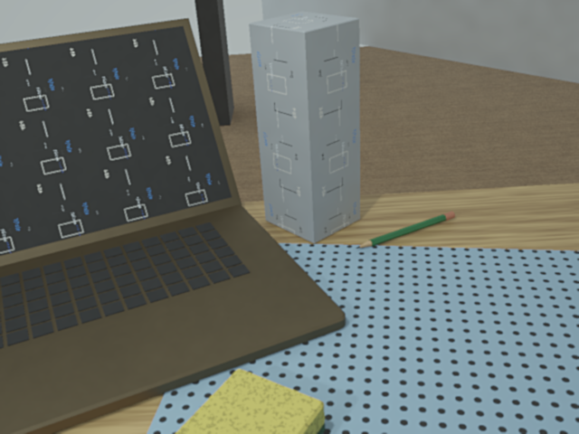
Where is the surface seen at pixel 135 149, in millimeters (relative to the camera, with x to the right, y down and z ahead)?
(-163, -71, 650)

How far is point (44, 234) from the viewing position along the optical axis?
609 mm

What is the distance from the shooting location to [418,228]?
62.7 cm

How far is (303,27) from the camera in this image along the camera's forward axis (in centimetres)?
53.8

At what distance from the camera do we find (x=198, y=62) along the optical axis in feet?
2.250

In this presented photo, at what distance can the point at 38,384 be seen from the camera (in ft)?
1.451

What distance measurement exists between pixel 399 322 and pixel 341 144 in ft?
0.622

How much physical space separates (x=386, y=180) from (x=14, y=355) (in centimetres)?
221.3

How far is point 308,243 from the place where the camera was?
62.4 centimetres

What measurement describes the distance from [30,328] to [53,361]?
0.053 metres

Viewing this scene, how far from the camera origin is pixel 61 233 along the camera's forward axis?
0.614m

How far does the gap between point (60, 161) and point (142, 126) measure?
0.092m

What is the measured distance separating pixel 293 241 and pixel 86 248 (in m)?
0.207

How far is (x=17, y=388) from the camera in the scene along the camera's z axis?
1.444 feet

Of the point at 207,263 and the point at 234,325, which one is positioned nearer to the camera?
the point at 234,325

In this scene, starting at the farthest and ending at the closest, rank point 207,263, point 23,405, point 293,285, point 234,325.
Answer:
point 207,263
point 293,285
point 234,325
point 23,405

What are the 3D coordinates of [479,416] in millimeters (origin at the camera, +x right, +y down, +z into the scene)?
(126, 132, 408)

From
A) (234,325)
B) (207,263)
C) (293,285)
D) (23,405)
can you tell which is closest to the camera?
(23,405)

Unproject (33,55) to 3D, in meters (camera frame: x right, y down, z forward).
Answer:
(-0.260, -0.164, 0.627)

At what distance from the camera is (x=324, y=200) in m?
0.609

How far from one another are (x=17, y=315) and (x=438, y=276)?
36.6 cm

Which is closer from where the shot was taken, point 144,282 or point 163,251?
point 144,282
